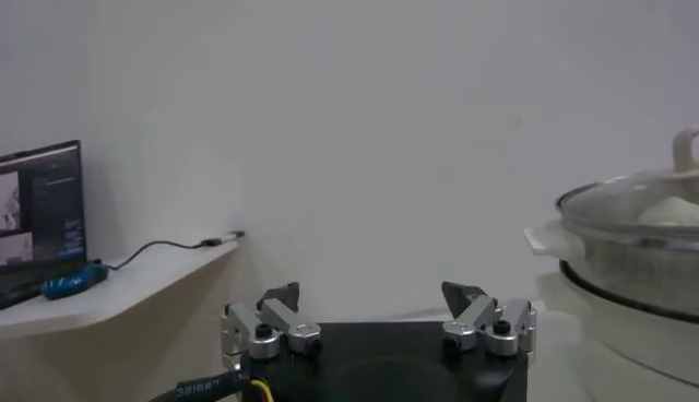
The point at 522,226 sits sixty-four centimetres from the camera.
The depth gap between the point at 679,385 and the farther point at 363,240 is forty centimetres.
The z-distance from the camera to the point at 31,380 is eighty-four centimetres.
From the camera's viewpoint, the closer of the point at 97,188 and the point at 530,214 is the point at 530,214.
Measured from the camera, the point at 608,298 is thirty-one centimetres away.
Measured point to point, the point at 31,380 and the point at 530,214 are one hundred seventeen centimetres apart.
Taking depth into account, the point at 97,188 and the point at 363,240 are fifty-eight centimetres apart.
